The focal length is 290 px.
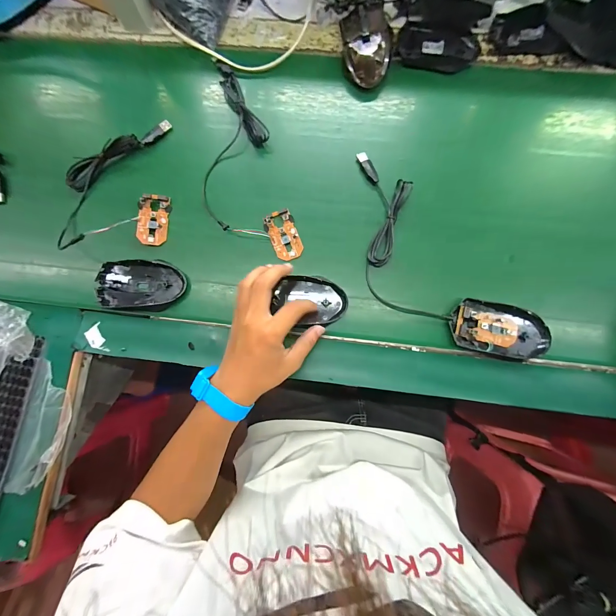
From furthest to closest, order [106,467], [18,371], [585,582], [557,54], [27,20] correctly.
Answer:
1. [106,467]
2. [585,582]
3. [27,20]
4. [557,54]
5. [18,371]

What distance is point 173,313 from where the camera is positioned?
1.220 ft

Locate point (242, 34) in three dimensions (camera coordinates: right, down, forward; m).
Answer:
(-0.095, -0.400, 0.423)

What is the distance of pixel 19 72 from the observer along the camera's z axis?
47.3 cm

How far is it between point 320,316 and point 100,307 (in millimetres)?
283

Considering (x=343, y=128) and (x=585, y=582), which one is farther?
(x=585, y=582)

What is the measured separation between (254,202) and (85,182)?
0.229m

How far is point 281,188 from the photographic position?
435 millimetres

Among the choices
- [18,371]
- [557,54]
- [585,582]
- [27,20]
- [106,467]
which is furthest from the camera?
[106,467]

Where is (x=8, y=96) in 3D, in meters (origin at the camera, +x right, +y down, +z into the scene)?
(-0.499, -0.352, 0.481)

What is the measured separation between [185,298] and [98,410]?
258 mm

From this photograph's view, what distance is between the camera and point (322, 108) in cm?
40.6

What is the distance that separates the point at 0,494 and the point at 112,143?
457 mm

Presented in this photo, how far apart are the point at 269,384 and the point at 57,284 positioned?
1.016ft

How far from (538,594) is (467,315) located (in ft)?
2.040

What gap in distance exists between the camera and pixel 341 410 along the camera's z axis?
492 millimetres

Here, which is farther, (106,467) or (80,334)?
(106,467)

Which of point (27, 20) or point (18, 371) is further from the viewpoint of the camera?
point (27, 20)

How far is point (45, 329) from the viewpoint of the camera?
1.188 feet

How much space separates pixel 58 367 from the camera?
0.360 metres

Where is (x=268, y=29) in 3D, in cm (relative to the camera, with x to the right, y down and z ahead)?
(-5.7, -40.5, 41.9)

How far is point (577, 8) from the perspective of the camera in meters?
0.378

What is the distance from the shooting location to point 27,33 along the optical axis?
446mm
